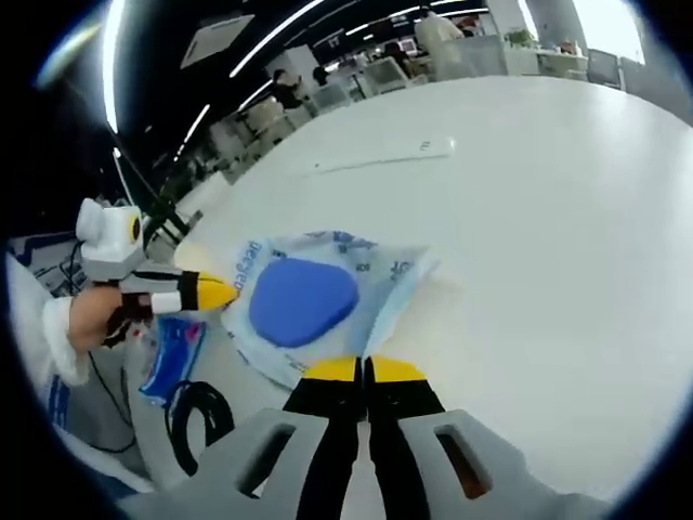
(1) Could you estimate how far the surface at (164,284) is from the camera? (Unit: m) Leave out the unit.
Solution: 0.166
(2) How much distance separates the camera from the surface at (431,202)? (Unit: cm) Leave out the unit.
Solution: 19.4
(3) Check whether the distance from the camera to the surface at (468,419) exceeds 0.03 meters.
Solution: yes
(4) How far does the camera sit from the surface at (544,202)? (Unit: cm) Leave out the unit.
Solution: 13.6
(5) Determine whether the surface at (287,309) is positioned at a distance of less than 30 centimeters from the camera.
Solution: yes
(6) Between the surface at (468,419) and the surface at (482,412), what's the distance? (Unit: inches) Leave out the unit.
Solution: 1.9
